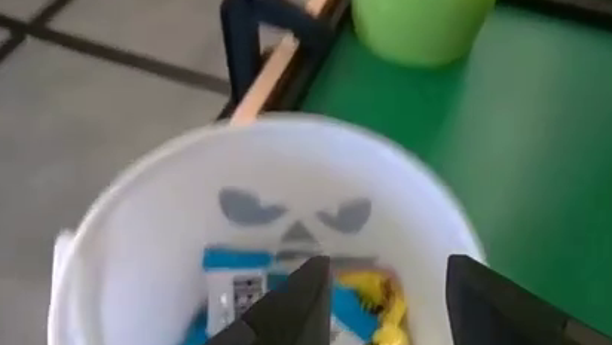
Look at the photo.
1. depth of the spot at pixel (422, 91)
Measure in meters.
About 0.381 meters.
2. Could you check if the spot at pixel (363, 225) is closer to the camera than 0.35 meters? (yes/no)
Yes
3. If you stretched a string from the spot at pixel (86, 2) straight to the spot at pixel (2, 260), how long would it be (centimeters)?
Straight line: 104.3 centimeters.
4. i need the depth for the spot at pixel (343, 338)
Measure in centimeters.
20.8 centimeters from the camera.
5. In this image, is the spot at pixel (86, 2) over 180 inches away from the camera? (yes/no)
No
